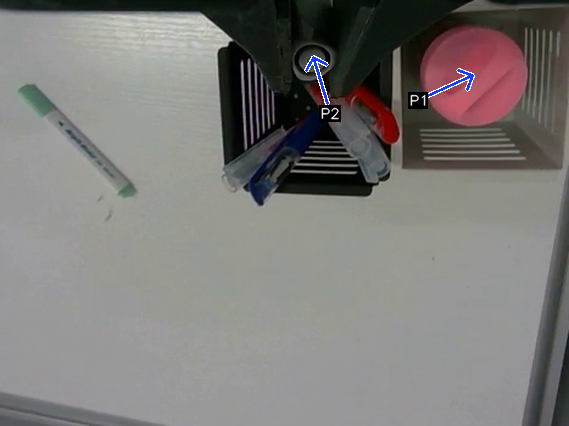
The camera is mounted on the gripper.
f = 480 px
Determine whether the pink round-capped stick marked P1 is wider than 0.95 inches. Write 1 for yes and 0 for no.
1
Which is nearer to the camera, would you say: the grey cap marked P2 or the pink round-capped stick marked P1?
grey cap
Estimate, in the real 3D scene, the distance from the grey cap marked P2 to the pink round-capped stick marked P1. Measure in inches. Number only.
3.8
